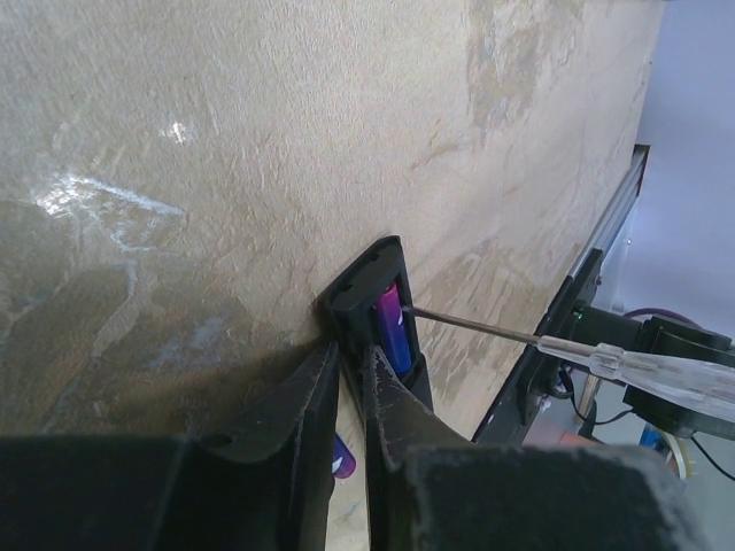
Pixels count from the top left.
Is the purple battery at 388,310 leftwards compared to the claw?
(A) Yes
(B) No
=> B
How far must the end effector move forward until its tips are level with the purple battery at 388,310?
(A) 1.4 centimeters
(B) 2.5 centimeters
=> A
